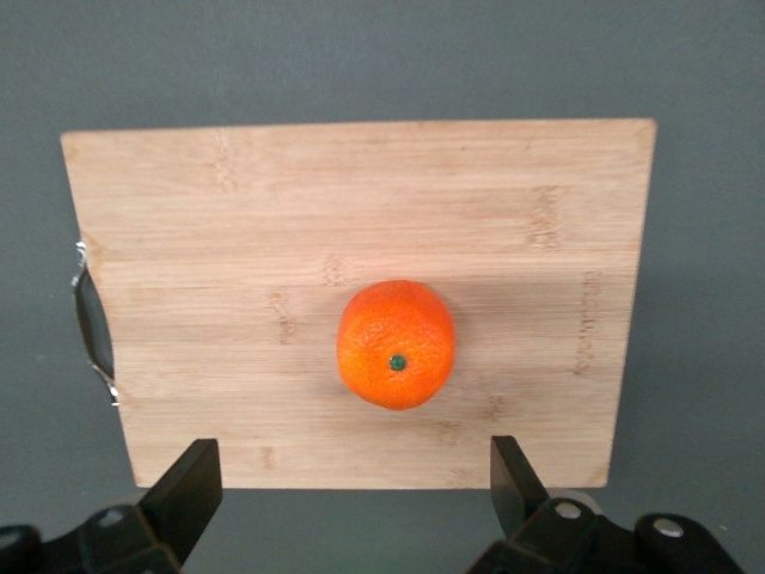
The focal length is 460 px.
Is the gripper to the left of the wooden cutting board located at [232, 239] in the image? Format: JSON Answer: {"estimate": false}
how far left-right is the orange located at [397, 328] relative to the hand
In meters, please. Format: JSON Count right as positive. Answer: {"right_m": 0.016}
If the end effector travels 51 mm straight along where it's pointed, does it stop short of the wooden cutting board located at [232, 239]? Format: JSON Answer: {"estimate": true}
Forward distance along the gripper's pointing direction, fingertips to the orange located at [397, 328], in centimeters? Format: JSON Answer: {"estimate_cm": 7.1}
